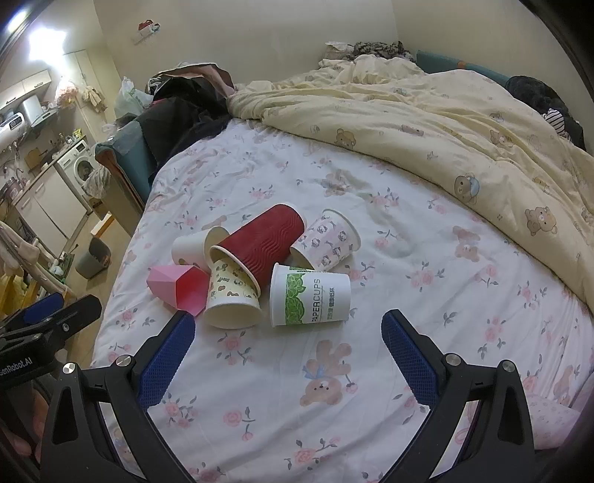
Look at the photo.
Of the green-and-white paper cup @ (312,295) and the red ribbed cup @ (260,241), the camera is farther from the red ribbed cup.
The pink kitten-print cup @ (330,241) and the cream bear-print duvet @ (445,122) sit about 46 cm from each other.
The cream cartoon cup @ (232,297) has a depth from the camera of 23 cm.
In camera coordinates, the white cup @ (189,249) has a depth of 30 cm.
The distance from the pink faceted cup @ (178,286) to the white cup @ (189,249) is 6 cm.
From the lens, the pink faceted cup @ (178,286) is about 26 cm away.
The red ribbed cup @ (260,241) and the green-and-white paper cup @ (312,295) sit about 10 cm from each other.
